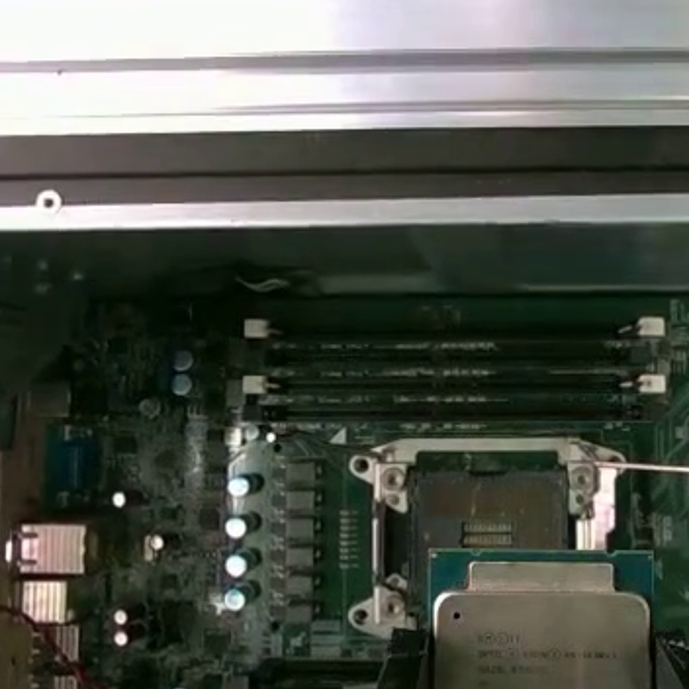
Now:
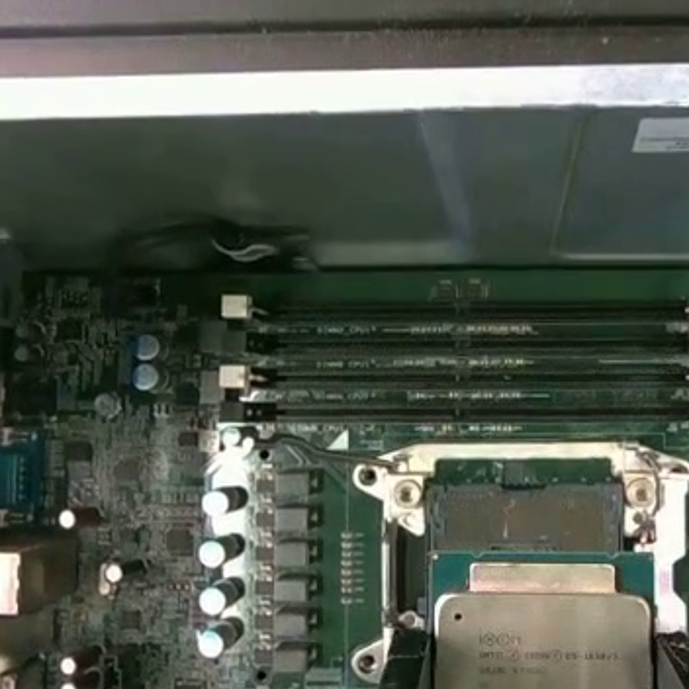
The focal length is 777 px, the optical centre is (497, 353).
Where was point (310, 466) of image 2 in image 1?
[315, 457]
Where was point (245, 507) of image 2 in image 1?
[262, 490]
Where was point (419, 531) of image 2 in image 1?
[403, 509]
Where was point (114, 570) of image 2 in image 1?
[157, 540]
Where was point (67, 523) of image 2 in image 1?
[119, 502]
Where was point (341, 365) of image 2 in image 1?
[340, 375]
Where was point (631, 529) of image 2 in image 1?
[574, 508]
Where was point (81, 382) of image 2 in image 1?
[127, 389]
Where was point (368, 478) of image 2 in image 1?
[362, 466]
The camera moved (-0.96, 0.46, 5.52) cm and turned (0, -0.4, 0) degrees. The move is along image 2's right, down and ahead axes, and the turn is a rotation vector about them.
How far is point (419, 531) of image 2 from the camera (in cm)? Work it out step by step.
Match in image 1: (403, 509)
Lens distortion: small
Without the rotation = (403, 509) rotated by (0, 0.4, 0) degrees = (408, 509)
Disparity in y = 509 - 531 = -22 px
Pixels from centre = 509 - 353 = 156 px
Depth = (focal length * move down - pixels from centre * move ahead) / disparity = (777 * 0.46 - 156 * 5.52) / (-22) = (357.42 - 861.12) / (-22) = -503.7 / (-22) = 22.9 cm
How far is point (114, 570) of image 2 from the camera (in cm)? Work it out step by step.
Match in image 1: (157, 540)
Lens distortion: small
Without the rotation = (157, 540) rotated by (0, 0.4, 0) degrees = (163, 539)
Disparity in x = 163 - 114 = 49 px
Pixels from centre = 163 - 497 = -334 px
Depth = (focal length * move right - pixels from centre * move ahead) / disparity = (777 * (-0.96) - (-334) * 5.52) / 49 = (-745.92 - (-1843.68)) / 49 = 1097.76 / 49 = 22.4 cm
